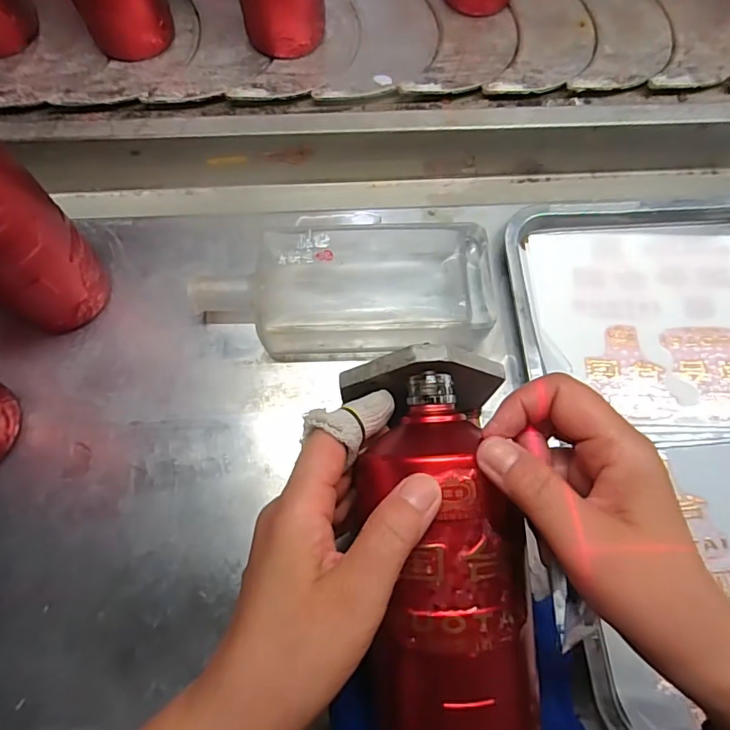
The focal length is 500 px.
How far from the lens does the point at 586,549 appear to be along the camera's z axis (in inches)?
7.60

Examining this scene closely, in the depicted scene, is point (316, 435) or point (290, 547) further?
point (316, 435)

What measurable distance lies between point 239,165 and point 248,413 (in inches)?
9.09

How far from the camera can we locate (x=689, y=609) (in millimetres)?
193

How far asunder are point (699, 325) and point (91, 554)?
49.1 cm

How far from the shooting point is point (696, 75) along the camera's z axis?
447 millimetres

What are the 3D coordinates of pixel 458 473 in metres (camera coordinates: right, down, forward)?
(0.042, 0.048, 0.224)

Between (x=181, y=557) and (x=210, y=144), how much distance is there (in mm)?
333

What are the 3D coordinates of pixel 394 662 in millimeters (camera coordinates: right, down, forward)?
(14, 137, 237)

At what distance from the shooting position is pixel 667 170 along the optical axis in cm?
49.2

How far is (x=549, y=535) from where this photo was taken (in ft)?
0.663

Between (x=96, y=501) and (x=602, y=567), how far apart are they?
12.89 inches

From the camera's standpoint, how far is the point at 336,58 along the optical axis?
45.5cm

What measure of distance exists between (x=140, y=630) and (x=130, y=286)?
26.1cm

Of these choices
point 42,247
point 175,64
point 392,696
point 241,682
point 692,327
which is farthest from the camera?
point 175,64

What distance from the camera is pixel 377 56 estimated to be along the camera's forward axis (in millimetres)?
455

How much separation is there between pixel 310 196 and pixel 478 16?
0.801ft

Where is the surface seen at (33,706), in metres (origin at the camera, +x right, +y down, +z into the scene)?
(-0.206, 0.212, 0.321)

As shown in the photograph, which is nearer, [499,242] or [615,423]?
[615,423]

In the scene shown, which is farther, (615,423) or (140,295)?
(140,295)

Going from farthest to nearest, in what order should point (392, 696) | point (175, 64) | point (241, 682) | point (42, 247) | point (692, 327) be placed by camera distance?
point (175, 64) > point (692, 327) > point (42, 247) > point (392, 696) > point (241, 682)

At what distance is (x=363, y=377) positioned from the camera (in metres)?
0.281

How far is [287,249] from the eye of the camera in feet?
1.215
